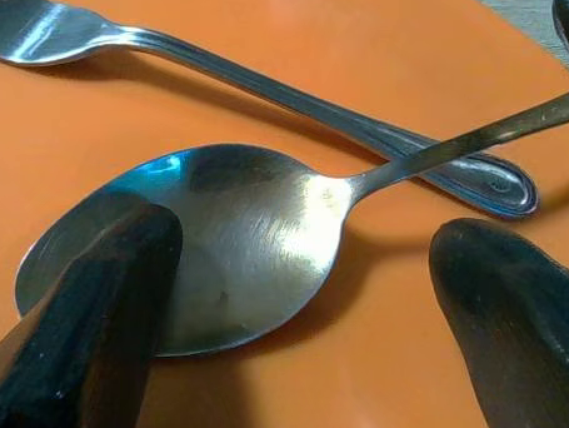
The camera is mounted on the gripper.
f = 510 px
depth margin the point at 463,4 over the point at 412,134 (cm): 4.8
line length the point at 434,140 to the point at 210,159 (cm): 6.1
depth reading for the point at 144,75 (cm): 13.4
range the point at 144,75 to the point at 180,183 (cm): 4.3
camera proximity the point at 180,183 vs the point at 31,312: point at 31,312
Distance (the point at 463,4, the point at 412,134) (cm): 7.9
nearer item, the point at 434,140 vs the point at 210,159: point at 210,159
